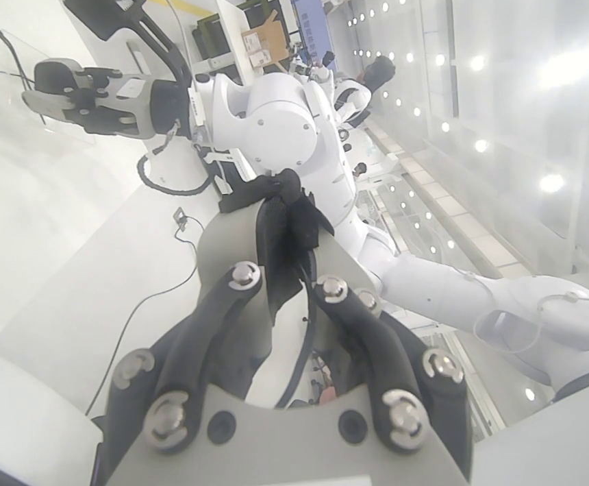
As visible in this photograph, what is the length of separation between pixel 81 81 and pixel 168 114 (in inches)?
3.55

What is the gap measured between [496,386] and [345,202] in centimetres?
492.0

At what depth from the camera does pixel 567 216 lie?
393.1cm

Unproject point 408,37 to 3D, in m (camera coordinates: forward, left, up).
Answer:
(5.607, -2.260, 4.114)

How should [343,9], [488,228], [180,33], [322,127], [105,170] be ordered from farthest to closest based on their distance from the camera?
[343,9] → [488,228] → [180,33] → [105,170] → [322,127]

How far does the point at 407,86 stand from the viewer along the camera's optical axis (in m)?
6.046

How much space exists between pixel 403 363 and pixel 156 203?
1.772 metres

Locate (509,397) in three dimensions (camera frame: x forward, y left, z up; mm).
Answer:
(4045, -2671, -1865)

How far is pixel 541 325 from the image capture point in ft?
1.364

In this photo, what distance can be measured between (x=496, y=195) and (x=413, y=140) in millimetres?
2134

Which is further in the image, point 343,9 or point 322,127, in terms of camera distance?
point 343,9

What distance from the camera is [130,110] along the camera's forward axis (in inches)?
11.24

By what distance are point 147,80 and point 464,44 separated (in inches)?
231.95

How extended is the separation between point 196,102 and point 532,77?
4.997 m

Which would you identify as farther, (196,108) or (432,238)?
(432,238)

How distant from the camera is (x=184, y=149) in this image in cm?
208.1

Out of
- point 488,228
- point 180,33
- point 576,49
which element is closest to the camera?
point 180,33

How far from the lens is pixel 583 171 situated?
11.504 feet

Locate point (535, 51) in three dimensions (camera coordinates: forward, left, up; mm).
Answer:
(3486, -2964, 2370)

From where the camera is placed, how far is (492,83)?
4.271 m

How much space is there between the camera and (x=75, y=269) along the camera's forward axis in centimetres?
111.6

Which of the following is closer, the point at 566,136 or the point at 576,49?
the point at 576,49

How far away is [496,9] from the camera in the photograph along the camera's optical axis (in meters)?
3.765
